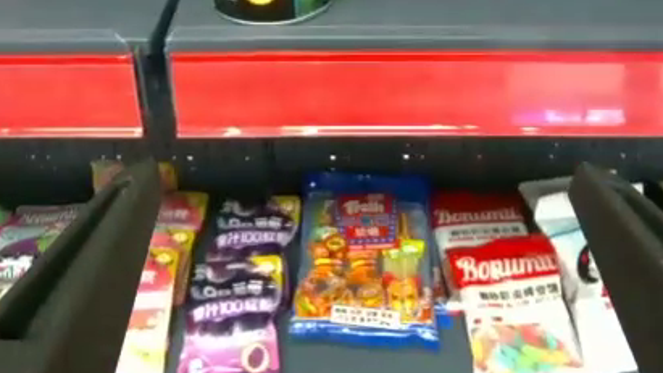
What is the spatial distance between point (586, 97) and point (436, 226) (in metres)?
0.40

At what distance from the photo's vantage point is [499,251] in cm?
62.5

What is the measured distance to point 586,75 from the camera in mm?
277

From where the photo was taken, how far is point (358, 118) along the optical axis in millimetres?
289

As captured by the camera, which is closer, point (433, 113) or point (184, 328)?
point (433, 113)

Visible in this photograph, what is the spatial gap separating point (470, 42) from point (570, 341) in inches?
17.24

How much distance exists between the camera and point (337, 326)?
0.57m

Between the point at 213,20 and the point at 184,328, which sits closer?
the point at 213,20

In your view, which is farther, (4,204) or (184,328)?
(4,204)

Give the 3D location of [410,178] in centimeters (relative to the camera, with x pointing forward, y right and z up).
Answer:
(71.2, 10.7, 1.0)

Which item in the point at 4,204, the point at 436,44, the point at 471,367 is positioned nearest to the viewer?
the point at 436,44

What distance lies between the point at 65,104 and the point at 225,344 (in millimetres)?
346

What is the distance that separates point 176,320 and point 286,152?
26.1 centimetres

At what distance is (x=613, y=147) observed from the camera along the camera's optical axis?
717 millimetres

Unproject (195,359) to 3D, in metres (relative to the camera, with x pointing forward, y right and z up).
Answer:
(0.547, -0.144, -0.183)

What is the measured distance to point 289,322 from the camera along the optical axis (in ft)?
1.93

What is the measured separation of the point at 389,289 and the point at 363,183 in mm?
165

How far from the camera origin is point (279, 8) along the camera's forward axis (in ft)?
0.90

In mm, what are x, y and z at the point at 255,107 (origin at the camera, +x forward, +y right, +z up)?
(284, -41, 43)

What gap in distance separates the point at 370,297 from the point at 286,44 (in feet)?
1.26

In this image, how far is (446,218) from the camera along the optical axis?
0.68 metres

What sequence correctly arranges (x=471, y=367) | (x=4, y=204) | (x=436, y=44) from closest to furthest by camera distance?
(x=436, y=44)
(x=471, y=367)
(x=4, y=204)

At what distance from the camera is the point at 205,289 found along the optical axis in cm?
61.1
